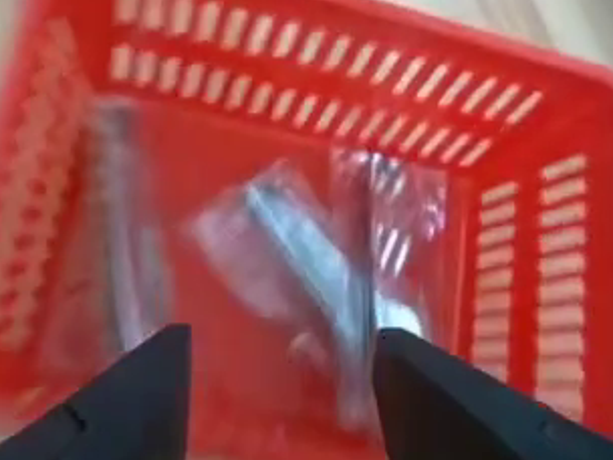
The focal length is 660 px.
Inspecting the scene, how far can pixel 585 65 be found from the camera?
17.9 cm

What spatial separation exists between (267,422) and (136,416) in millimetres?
116

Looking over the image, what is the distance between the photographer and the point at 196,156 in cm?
19.7

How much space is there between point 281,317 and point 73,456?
13.0 centimetres

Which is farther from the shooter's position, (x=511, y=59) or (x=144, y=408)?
(x=511, y=59)

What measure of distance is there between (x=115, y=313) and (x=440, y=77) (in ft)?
0.355

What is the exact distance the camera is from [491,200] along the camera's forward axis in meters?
0.211

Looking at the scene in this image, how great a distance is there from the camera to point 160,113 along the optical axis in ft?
0.641

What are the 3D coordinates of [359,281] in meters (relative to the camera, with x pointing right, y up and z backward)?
(0.015, -0.015, -0.191)

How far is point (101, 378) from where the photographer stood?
8.0cm

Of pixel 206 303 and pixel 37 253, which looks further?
pixel 206 303

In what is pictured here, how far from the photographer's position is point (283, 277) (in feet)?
0.630

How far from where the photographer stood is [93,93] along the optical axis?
0.600ft

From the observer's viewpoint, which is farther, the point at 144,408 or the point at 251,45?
the point at 251,45

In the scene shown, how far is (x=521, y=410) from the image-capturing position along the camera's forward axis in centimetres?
7.8

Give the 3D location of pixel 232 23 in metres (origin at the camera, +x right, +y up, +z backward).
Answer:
(-0.019, 0.054, -0.169)

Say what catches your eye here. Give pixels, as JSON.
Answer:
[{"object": "red mesh basket", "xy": [301, 216]}]

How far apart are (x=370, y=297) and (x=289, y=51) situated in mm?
72
